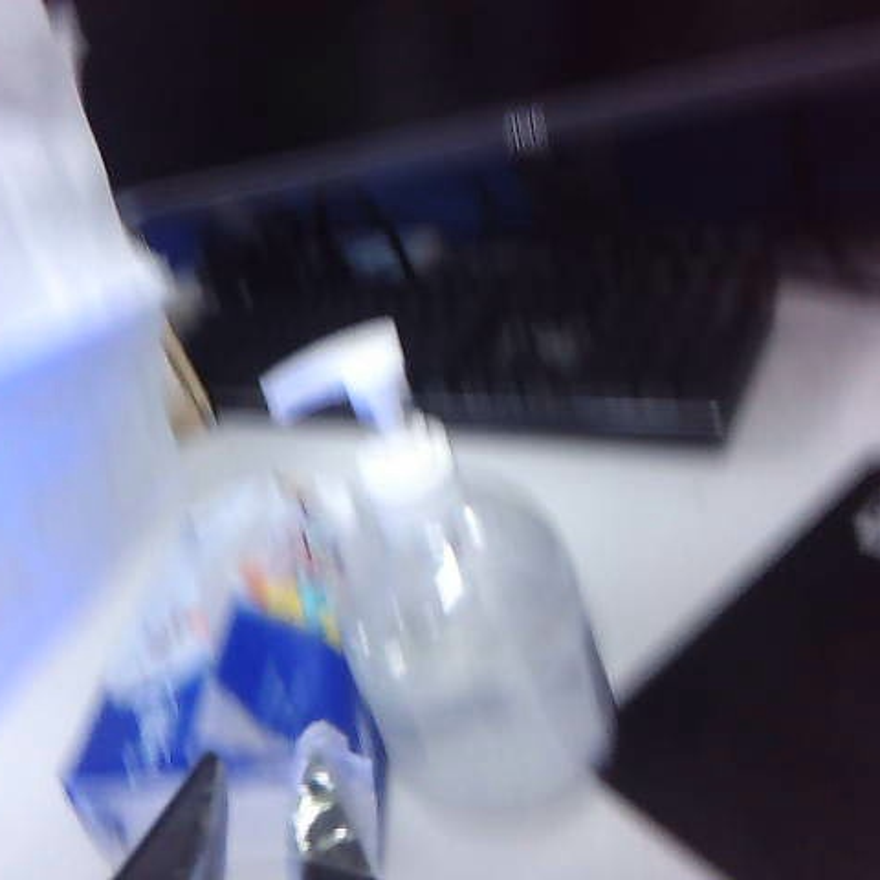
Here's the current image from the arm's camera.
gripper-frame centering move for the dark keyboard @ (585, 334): Right: 14 centimetres / down: 11 centimetres
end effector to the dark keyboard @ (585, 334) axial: 35 centimetres
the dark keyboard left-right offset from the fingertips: Right: 14 centimetres
